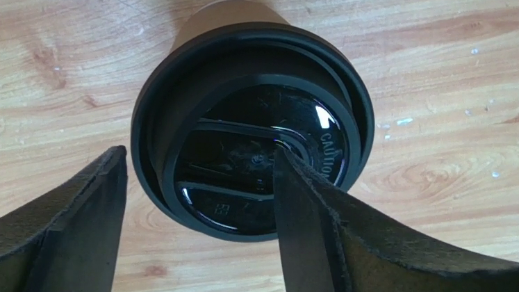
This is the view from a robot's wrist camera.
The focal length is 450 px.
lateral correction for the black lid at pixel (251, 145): Right
